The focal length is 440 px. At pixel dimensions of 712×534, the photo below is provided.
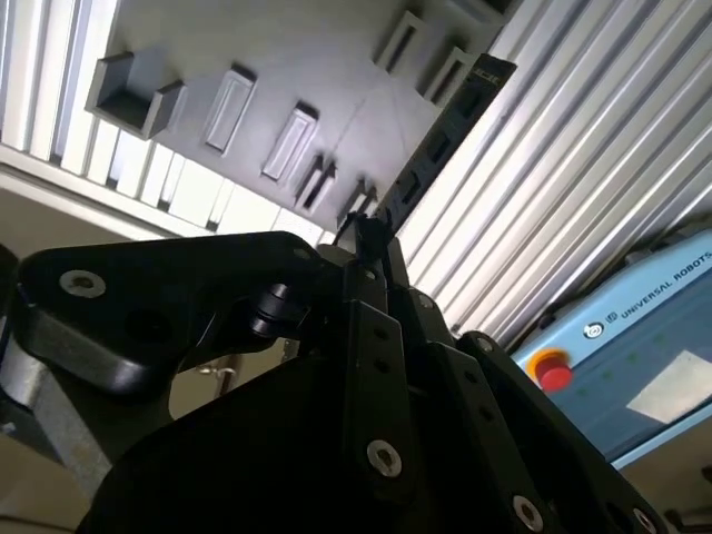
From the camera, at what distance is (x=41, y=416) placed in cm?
6.9

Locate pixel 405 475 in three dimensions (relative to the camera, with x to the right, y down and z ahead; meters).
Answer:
(0.007, 0.030, 0.062)

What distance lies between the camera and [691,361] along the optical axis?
1.324 ft

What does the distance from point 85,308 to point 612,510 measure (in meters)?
0.094

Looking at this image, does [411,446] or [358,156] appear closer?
[411,446]

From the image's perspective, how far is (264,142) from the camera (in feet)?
1.023

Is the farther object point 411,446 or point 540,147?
point 540,147

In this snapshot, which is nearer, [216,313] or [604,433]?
[216,313]

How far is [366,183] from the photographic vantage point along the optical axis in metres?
0.330

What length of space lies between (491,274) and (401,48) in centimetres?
20.5

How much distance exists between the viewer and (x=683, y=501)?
2.065m

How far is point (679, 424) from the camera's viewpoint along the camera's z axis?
447 millimetres

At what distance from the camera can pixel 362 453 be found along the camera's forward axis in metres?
0.062

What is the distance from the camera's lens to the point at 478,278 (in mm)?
388

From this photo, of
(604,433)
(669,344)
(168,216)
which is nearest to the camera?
(168,216)

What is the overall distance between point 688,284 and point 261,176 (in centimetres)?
35.0

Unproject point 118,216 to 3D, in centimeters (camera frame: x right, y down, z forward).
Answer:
(-18.8, -4.0, 34.9)

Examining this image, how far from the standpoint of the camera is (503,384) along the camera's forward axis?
0.103 metres

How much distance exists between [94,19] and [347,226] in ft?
0.802

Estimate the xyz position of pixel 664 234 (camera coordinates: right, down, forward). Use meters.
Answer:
(0.262, -0.027, 0.368)

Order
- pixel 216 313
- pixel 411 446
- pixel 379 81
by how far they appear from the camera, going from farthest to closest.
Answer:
pixel 379 81
pixel 216 313
pixel 411 446

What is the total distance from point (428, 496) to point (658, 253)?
36.3 cm

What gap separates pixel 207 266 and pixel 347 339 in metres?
0.032
